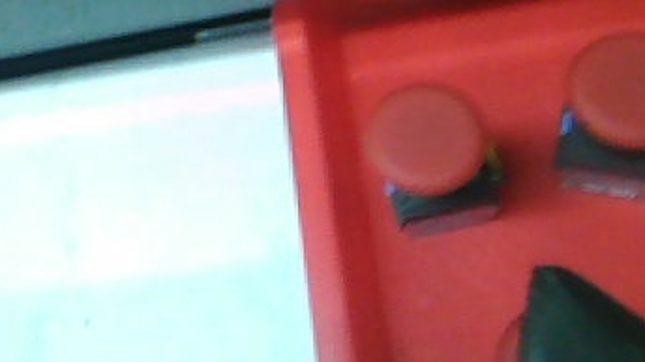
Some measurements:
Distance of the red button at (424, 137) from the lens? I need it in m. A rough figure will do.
I'd estimate 0.29 m.
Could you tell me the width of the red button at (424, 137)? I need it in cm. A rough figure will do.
It's about 4 cm across.
